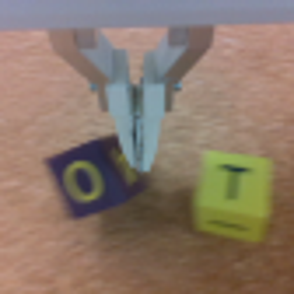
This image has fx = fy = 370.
Query: How wide does the hand have to open to take the yellowish-green cube? Reply in plain English.
Result: From the image, the width of the yellowish-green cube is estimated at 34 millimeters.
